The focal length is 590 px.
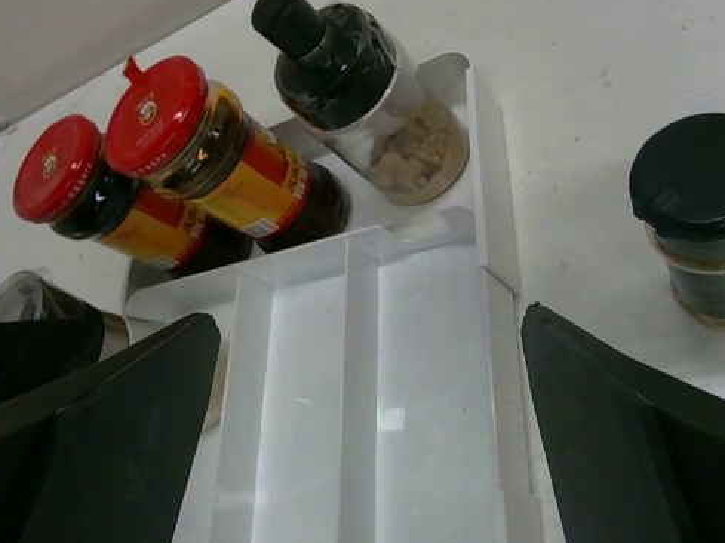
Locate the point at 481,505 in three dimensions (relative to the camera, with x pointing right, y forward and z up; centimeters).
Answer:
(5.4, 26.4, -10.5)

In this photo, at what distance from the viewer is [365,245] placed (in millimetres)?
327

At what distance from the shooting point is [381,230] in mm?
315

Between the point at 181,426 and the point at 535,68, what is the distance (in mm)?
295

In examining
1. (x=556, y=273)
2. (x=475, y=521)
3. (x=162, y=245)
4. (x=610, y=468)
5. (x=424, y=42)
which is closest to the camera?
(x=610, y=468)

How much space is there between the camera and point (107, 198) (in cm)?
32.5

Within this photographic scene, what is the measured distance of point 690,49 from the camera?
0.940ft

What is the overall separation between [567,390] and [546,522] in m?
0.166

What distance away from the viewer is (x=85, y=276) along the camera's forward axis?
527mm

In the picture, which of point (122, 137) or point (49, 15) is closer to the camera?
point (122, 137)

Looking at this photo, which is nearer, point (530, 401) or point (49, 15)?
point (530, 401)

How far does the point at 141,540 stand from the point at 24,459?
4.1 centimetres

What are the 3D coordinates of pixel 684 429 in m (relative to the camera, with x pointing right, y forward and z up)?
(0.040, 0.071, -0.020)

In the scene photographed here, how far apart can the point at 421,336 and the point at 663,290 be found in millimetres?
120

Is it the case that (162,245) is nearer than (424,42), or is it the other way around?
(162,245)

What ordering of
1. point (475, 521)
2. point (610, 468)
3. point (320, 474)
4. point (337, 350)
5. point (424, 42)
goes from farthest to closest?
1. point (424, 42)
2. point (337, 350)
3. point (320, 474)
4. point (475, 521)
5. point (610, 468)

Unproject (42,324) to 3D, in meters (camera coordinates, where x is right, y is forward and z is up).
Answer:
(-0.142, 0.264, -0.023)

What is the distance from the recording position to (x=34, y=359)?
0.849ft

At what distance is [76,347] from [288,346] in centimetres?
12.1

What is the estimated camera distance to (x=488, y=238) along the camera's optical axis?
0.886 ft

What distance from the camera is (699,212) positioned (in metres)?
0.159

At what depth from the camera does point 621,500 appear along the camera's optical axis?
3.43 inches

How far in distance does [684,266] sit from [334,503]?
209 millimetres
